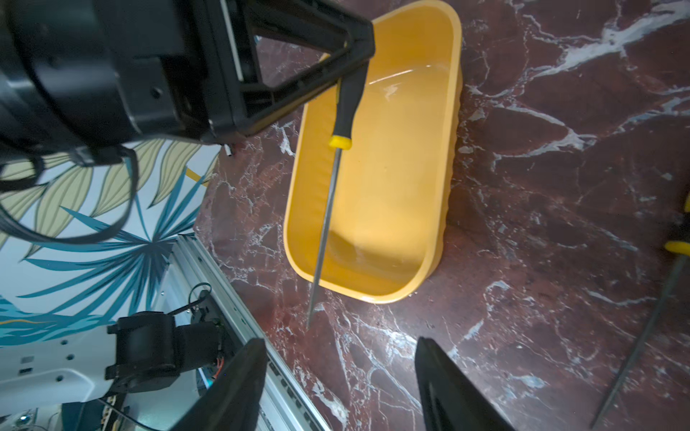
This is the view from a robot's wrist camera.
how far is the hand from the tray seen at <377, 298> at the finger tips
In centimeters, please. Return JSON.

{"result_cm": 9.9}

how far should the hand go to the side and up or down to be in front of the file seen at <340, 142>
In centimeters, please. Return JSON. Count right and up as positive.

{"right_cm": -0.1, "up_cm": 5.9}

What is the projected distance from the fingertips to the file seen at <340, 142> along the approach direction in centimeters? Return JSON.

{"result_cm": 7.8}

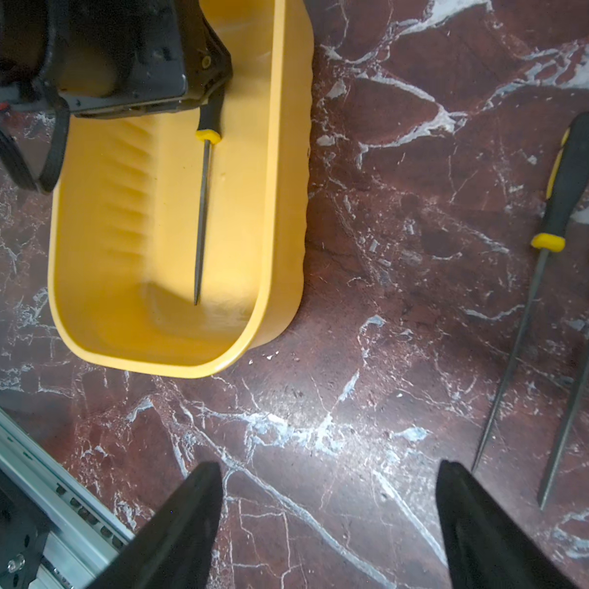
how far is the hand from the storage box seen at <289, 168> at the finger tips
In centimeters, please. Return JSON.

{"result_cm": 13.6}

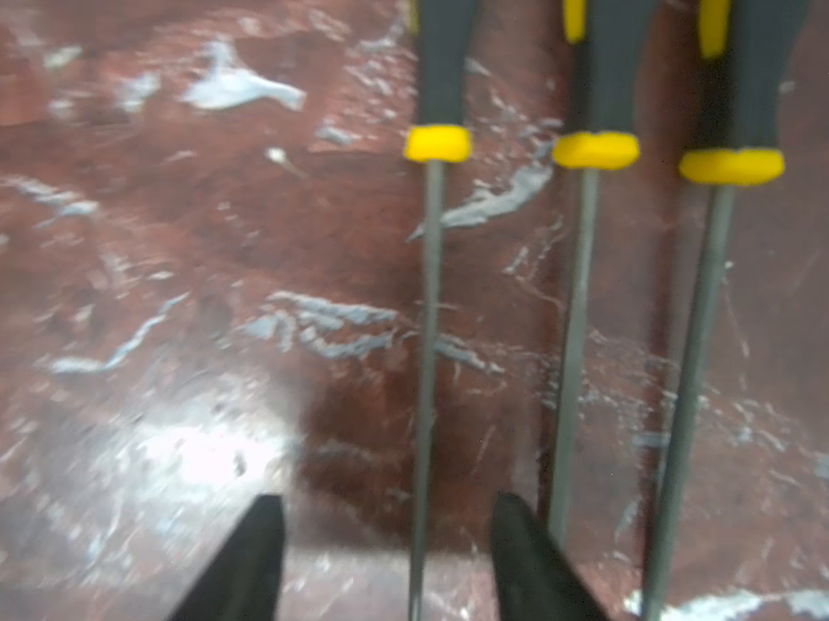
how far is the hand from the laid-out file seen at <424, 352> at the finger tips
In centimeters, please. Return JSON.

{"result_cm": 3.3}

